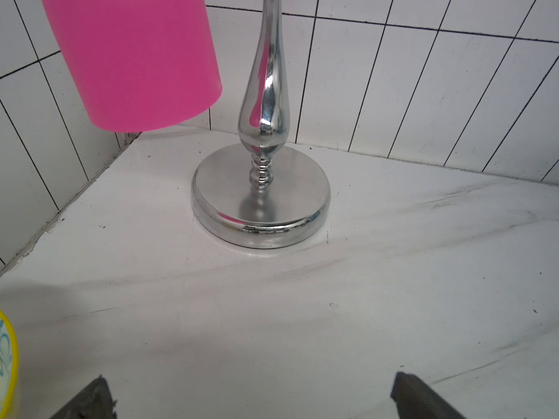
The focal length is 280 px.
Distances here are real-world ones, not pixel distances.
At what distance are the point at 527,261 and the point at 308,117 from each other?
27.2cm

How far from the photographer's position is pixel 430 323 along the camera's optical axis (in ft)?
0.752

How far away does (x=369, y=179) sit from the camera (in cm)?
35.7

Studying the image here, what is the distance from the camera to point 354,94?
37.9 cm

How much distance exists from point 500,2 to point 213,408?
430 mm

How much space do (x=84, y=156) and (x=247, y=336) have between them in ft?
1.032

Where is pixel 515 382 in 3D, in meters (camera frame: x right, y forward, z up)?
(0.157, 0.206, -0.111)

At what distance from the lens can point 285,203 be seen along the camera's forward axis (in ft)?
0.893

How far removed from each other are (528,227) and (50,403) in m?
0.439

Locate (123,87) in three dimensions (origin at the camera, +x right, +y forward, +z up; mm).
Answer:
(-78, 136, 57)

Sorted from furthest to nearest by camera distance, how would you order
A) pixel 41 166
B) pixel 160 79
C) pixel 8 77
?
pixel 41 166 → pixel 8 77 → pixel 160 79

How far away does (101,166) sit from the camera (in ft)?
1.240

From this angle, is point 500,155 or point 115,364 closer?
point 115,364

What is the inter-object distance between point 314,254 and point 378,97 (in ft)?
0.725

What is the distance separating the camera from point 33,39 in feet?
0.872

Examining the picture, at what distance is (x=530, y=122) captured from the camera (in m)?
0.375

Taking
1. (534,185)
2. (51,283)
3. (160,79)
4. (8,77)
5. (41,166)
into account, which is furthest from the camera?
(534,185)

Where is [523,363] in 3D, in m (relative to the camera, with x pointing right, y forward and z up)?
(0.171, 0.218, -0.103)

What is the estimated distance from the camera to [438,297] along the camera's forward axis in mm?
248

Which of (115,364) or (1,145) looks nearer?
(115,364)

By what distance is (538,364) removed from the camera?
0.716ft

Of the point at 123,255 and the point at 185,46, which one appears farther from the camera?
the point at 123,255

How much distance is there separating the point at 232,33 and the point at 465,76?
27.2 cm
